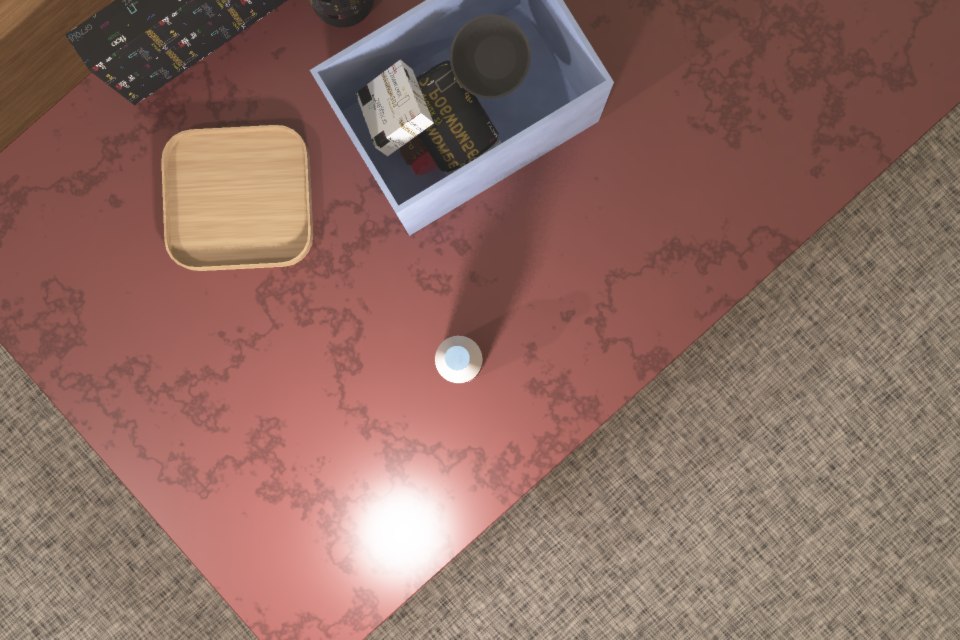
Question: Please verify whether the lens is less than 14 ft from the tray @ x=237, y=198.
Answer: Yes

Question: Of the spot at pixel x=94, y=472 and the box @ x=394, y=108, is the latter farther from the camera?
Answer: No

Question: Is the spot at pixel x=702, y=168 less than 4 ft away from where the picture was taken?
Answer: No

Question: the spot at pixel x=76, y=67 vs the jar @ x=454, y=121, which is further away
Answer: the spot at pixel x=76, y=67

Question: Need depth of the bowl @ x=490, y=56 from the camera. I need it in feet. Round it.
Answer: It's roughly 5 ft from the lens.

